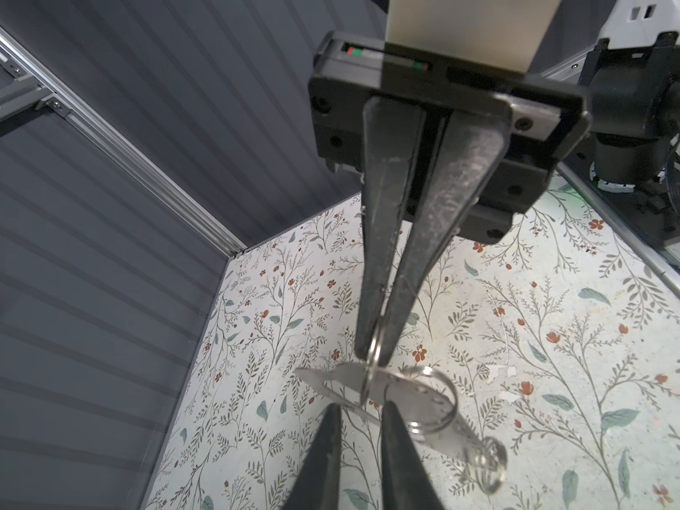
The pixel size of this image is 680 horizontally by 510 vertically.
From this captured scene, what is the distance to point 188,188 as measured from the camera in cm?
72.5

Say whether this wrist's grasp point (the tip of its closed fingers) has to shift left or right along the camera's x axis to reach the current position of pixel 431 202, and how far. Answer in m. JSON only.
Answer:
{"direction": "right", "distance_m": 0.024}

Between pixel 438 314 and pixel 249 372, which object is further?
pixel 249 372

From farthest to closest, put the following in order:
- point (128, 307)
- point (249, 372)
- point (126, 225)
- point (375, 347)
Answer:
point (126, 225) > point (128, 307) > point (249, 372) > point (375, 347)

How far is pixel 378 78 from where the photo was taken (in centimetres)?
10.0

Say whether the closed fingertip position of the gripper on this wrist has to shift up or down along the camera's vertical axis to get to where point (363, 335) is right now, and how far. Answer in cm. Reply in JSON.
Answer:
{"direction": "up", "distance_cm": 2.6}

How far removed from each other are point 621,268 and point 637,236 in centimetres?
4.3

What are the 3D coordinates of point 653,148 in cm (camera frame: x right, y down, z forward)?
(32.3, -10.2, 27.2)

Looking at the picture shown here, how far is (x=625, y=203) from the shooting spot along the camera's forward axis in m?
0.304

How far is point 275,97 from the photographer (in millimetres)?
572

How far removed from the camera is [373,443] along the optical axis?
31.8cm

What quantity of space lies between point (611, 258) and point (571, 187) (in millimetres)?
115

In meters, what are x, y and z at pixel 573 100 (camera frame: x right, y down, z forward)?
(0.081, -0.050, 0.094)

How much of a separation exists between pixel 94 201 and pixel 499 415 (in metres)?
0.734

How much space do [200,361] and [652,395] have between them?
649 millimetres

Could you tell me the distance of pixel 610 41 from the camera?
243 mm

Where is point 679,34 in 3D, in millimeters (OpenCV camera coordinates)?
(269, -163, 208)

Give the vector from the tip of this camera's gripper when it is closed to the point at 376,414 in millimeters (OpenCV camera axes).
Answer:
(38, 124, 240)

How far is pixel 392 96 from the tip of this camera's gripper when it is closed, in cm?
10.3

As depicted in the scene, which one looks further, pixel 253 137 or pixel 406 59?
pixel 253 137

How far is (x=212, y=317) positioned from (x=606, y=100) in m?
0.719

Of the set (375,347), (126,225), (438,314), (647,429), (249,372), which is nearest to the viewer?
(375,347)

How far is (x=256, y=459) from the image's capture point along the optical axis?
1.276 feet

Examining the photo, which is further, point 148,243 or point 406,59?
point 148,243

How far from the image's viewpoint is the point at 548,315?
292mm

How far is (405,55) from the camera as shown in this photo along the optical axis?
0.104m

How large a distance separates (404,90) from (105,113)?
2.424 ft
